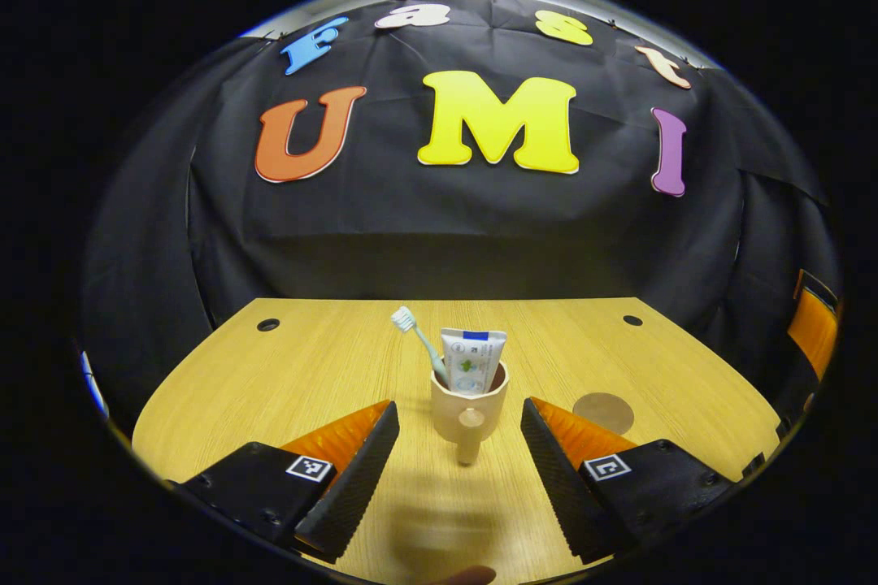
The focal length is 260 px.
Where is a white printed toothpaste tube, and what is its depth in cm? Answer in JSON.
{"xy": [472, 348], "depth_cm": 16.9}
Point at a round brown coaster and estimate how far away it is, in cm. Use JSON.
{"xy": [599, 407], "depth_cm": 27.4}
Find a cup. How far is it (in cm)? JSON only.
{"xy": [465, 415], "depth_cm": 17.7}
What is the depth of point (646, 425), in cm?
23.2
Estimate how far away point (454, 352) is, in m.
0.174
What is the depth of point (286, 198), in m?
0.428
